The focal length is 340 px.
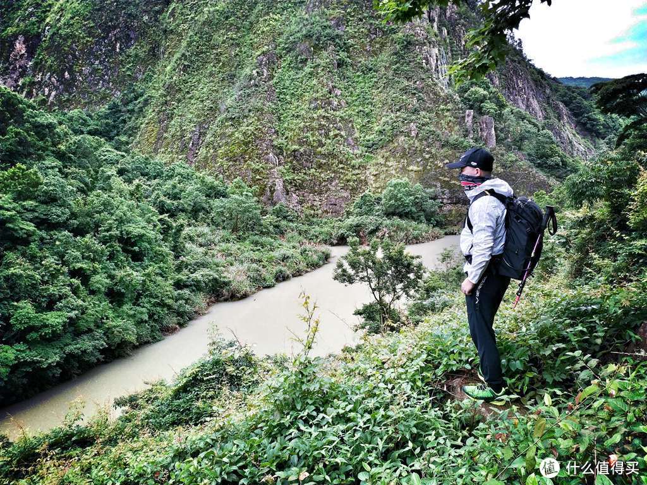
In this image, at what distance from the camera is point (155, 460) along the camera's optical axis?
252cm

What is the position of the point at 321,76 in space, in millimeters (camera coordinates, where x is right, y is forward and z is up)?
(-164, 35531, 17337)

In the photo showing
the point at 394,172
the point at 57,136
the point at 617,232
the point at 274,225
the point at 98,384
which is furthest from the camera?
the point at 394,172

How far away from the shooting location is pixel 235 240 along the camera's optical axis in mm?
19703

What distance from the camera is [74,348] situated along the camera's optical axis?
335 inches

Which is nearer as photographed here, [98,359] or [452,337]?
[452,337]

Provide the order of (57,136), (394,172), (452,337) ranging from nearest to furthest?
1. (452,337)
2. (57,136)
3. (394,172)

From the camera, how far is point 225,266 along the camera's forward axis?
16172 millimetres

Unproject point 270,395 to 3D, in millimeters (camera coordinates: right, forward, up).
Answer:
(-374, 2391, -1074)

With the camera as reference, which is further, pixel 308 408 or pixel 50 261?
pixel 50 261

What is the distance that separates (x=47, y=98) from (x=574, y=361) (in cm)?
5632

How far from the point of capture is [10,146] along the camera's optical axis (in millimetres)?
11547

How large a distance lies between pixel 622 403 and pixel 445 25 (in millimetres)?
57706

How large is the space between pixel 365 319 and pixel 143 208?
10900 mm

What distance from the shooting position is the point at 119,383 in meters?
8.63

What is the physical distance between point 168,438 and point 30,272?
7591 millimetres

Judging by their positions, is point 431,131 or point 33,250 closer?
point 33,250

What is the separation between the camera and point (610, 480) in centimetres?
121

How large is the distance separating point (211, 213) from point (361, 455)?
2121cm

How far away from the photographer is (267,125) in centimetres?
3253

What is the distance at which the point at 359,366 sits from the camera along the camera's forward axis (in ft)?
9.14

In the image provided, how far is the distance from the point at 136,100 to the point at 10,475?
1814 inches

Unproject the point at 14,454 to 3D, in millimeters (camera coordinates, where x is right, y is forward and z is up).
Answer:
(-3859, 4258, -2645)
